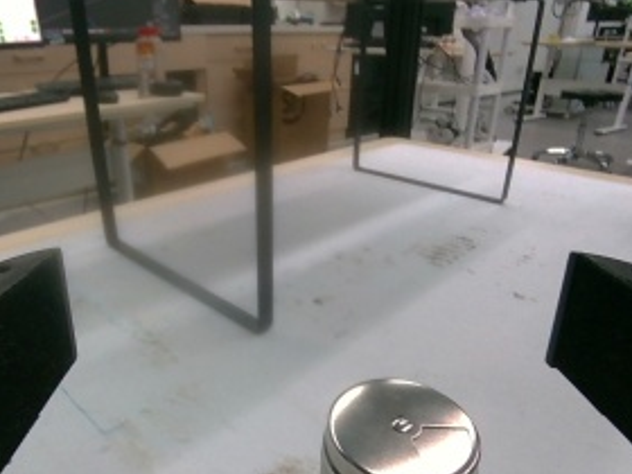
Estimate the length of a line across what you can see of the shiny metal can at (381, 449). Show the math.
Actual span: about 4.0 cm
Endpoints: (323, 449), (479, 449)
Span in pixels = 479 - 323 = 156 px
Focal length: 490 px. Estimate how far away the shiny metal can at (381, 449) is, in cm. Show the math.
Depth = focal length * actual span / span in pixels = 490 * 4.0 / 156 = 12.6 cm
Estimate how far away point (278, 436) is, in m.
0.23
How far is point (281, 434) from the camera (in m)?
0.23
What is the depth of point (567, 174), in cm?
63.3
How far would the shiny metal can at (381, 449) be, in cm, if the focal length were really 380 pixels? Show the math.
Depth = focal length * actual span / span in pixels = 380 * 4.0 / 156 = 9.7 cm
